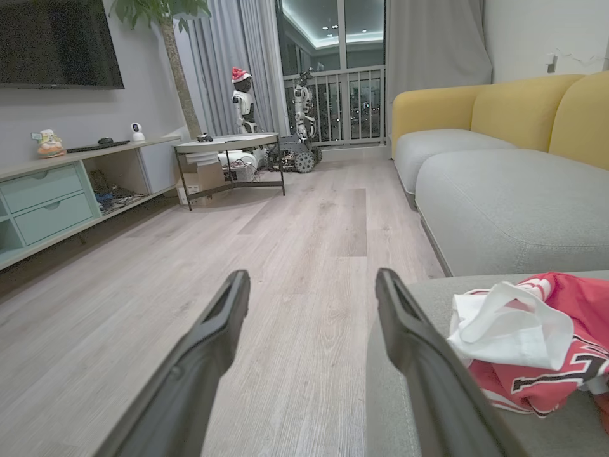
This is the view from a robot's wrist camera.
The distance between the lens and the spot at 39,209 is one hundred forty-eight centimetres.
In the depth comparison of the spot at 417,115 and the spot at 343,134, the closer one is the spot at 417,115.
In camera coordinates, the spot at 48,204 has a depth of one hundred fifty-one centimetres.
